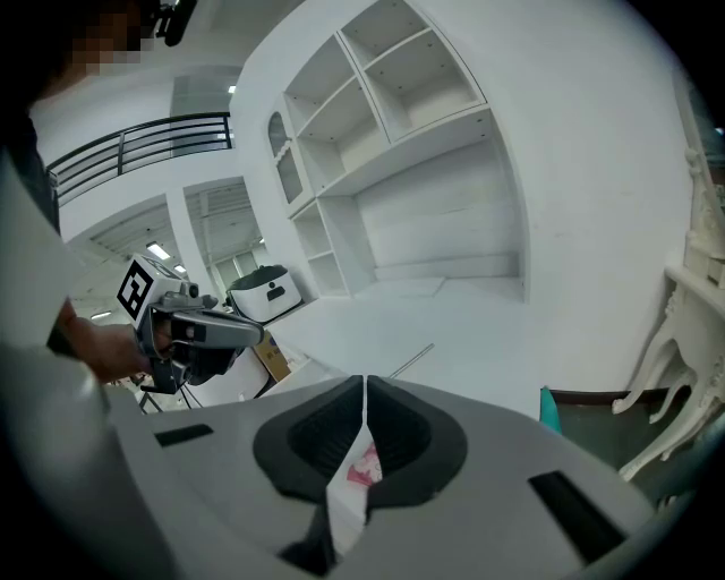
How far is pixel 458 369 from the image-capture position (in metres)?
0.279

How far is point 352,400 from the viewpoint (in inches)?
3.71

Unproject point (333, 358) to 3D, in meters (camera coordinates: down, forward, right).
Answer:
(0.180, 0.434, -0.079)

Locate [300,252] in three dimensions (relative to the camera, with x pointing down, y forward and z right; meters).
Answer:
(-0.345, 1.449, -0.555)

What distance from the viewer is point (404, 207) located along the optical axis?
71.8 cm

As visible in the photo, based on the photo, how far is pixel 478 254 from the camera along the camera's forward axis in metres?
0.595

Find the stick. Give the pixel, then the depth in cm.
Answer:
(411, 360), 34.3 cm

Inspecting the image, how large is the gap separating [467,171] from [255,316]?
5.255ft

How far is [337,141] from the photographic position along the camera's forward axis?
74.2cm

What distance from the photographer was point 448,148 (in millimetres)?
475

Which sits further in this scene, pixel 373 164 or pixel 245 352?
pixel 245 352

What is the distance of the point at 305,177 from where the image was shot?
67.0cm

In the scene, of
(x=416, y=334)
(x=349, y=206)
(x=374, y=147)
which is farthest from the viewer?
(x=349, y=206)

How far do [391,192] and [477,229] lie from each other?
411 mm

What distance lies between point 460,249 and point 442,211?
0.174 metres

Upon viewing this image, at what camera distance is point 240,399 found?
3.131 ft

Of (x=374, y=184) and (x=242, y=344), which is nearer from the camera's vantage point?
(x=242, y=344)

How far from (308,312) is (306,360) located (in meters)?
0.346
